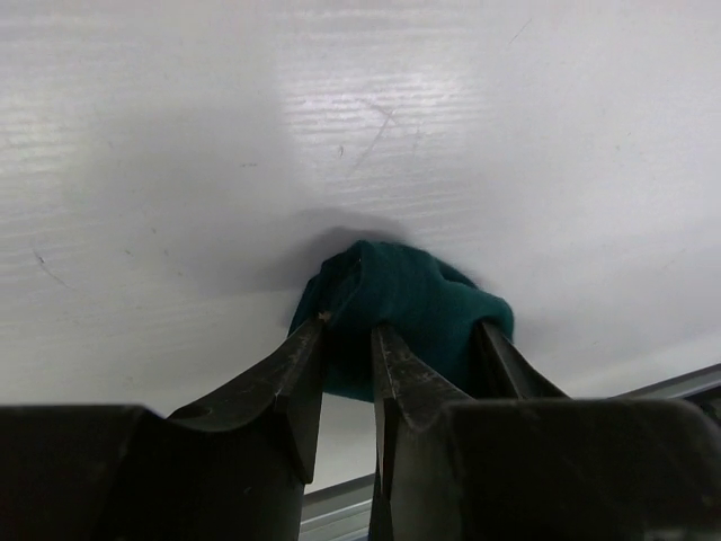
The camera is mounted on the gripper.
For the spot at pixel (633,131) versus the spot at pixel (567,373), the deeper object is the spot at pixel (567,373).
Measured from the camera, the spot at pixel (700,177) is 201 mm away.
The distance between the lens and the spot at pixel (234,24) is 103 mm.
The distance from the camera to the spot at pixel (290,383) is 90 mm.
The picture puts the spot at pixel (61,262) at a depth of 125 mm.
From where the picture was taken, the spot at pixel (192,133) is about 115 mm away.
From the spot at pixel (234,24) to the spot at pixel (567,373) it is 271 mm.
